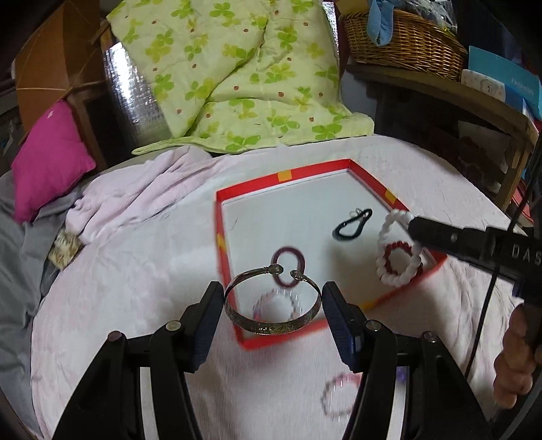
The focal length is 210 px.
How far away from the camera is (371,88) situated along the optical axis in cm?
77.3

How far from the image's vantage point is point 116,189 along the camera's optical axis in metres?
0.420

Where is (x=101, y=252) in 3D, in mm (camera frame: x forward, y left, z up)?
(346, 374, -45)

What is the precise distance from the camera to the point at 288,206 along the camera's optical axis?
334mm

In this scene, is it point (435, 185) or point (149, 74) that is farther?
point (149, 74)

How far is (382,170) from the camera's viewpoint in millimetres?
402

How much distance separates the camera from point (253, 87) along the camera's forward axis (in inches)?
24.28

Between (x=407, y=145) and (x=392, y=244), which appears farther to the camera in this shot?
(x=407, y=145)

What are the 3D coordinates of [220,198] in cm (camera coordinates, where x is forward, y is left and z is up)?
(35.9, 9.0, 6.1)

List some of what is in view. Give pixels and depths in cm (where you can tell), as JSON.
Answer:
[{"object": "metal cuff bangle", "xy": [267, 325]}, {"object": "red-rimmed tray", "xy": [367, 177], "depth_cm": 33.8}, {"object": "magenta pillow", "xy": [50, 159]}, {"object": "green clover quilt", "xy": [237, 74], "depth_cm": 61.3}, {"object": "blurred pale bead bracelet", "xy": [260, 303]}, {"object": "maroon ring", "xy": [300, 262]}]

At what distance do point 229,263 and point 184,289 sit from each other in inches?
2.90

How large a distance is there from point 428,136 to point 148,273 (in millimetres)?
1098

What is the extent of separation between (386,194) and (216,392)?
0.359 m

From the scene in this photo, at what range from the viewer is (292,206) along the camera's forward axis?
0.331 meters

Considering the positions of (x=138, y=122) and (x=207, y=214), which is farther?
(x=138, y=122)

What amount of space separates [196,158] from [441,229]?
537 millimetres

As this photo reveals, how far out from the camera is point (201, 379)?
17.1cm

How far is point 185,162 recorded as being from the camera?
466 mm
